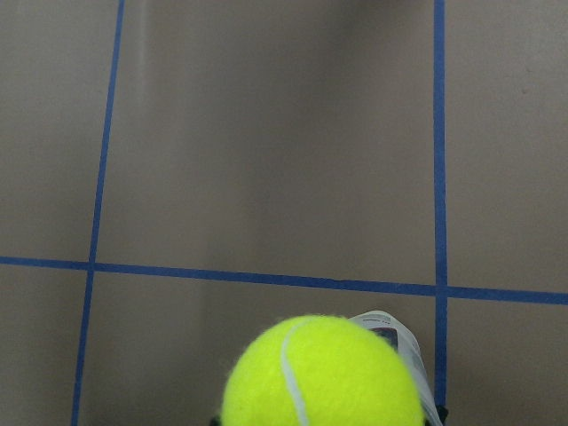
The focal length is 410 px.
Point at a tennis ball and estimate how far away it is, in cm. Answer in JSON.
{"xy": [316, 370], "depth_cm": 12.1}
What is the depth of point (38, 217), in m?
0.541
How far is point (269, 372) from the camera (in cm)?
12.3
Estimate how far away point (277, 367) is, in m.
0.123
